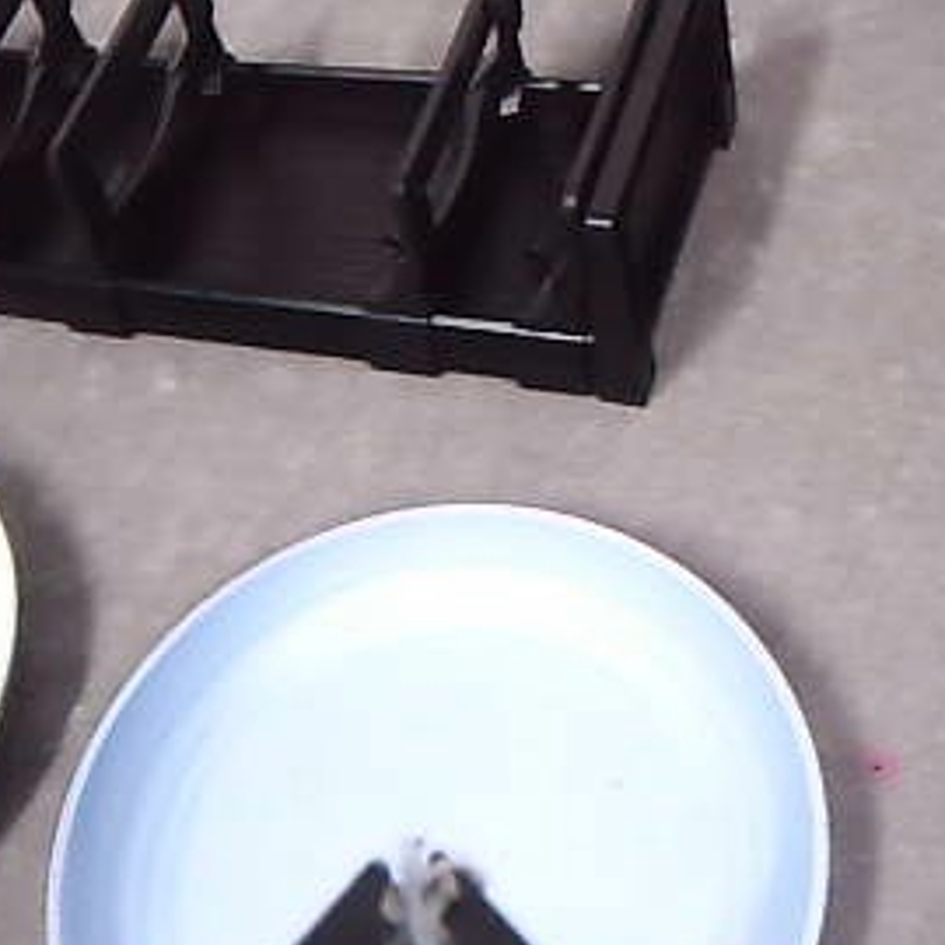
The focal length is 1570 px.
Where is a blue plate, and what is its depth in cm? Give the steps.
Location: (453, 775)
Edge pixels: (64, 812), (827, 812)
Span in pixels = 827 - 64 = 763 px
Physical span ~ 20.3 cm
Depth = focal length * physical span / span in pixels = 1570 * 20.3 / 763 = 41.8 cm
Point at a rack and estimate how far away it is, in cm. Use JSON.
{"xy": [159, 127], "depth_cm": 54.5}
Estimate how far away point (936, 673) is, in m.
0.414
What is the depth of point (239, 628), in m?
0.459
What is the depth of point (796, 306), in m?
0.483
